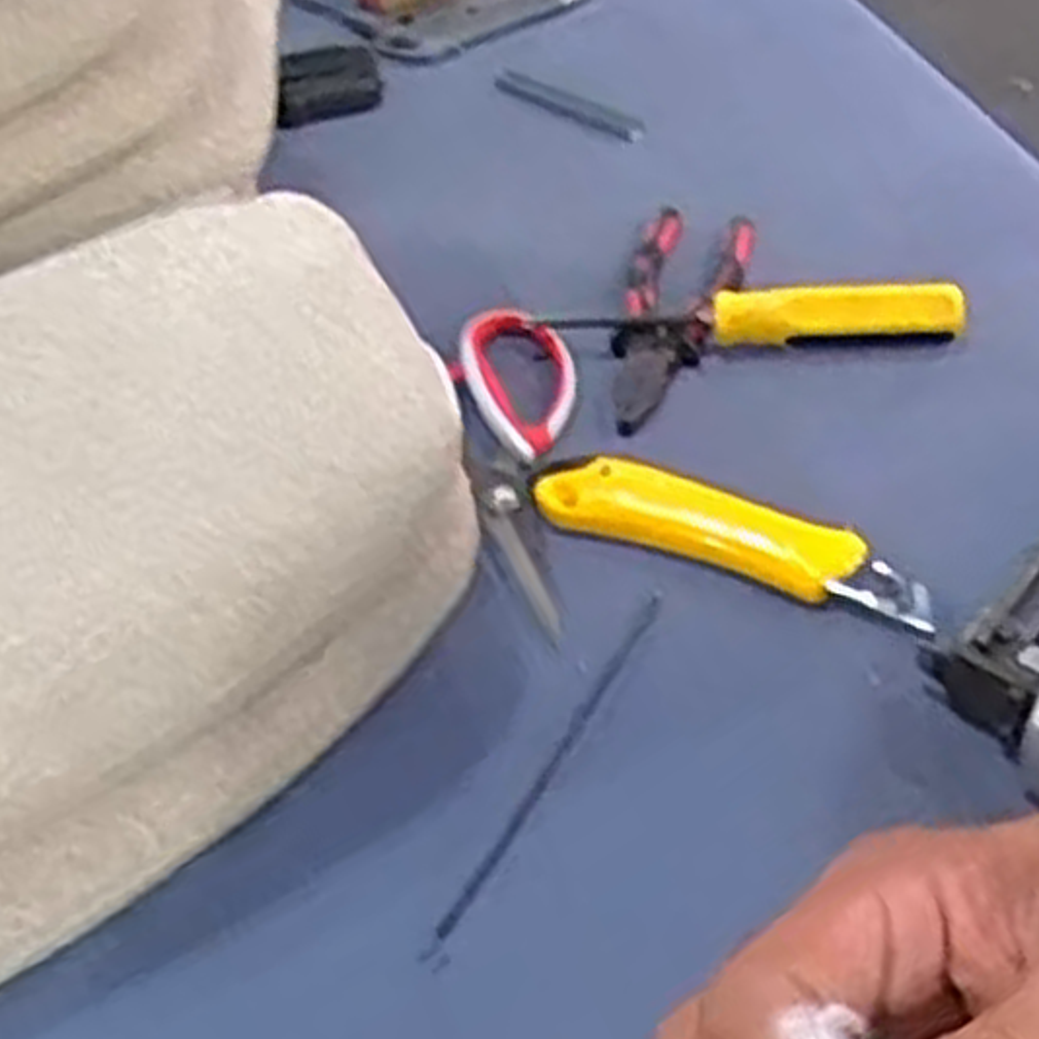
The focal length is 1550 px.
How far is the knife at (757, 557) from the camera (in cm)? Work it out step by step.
Opposite edges: (535, 477), (927, 595)
Real span parallel to the image plane ~ 16.3 cm
Apparent span = sqrt((927 - 535)**2 + (595 - 477)**2) = 409 px
Depth = focal length * real span / apparent span = 1550 * 16.3 / 409 = 61.8 cm
